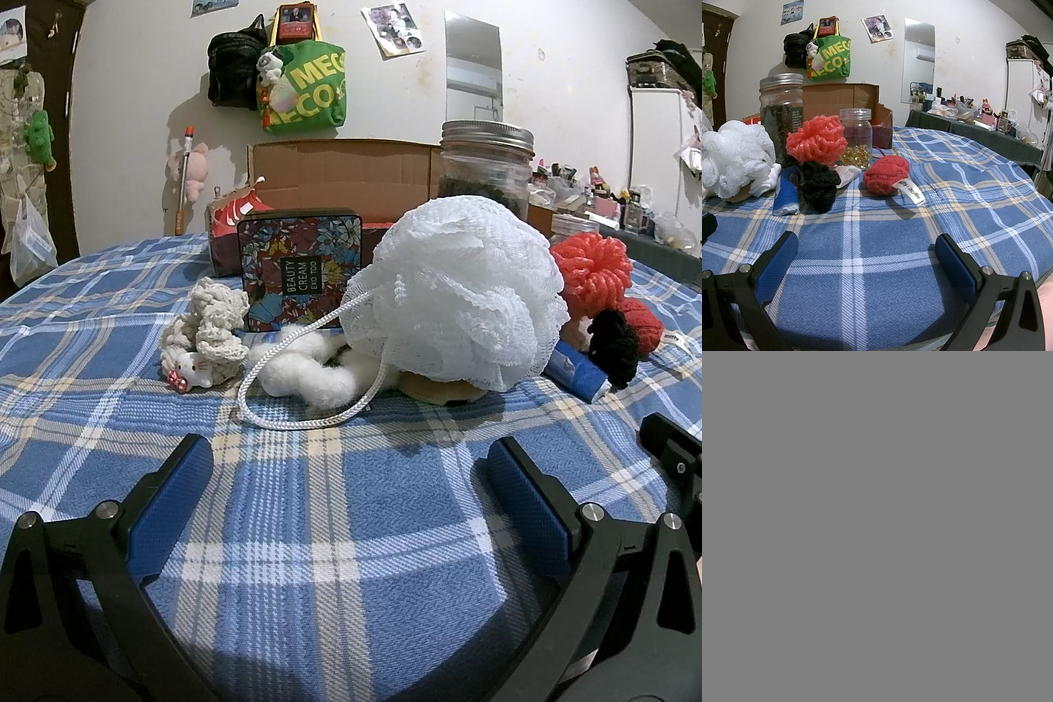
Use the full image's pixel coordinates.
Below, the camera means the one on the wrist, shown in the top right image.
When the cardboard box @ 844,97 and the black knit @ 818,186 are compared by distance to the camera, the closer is the black knit.
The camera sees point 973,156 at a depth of 34.1 cm.
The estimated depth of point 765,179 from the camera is 13.8 cm.
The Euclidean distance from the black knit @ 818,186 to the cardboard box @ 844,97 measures 44.6 cm.
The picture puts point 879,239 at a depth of 11.1 cm.
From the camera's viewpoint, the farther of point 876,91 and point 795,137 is point 876,91.
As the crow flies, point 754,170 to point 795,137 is 5.1 cm.
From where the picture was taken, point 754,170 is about 12.0 cm away.
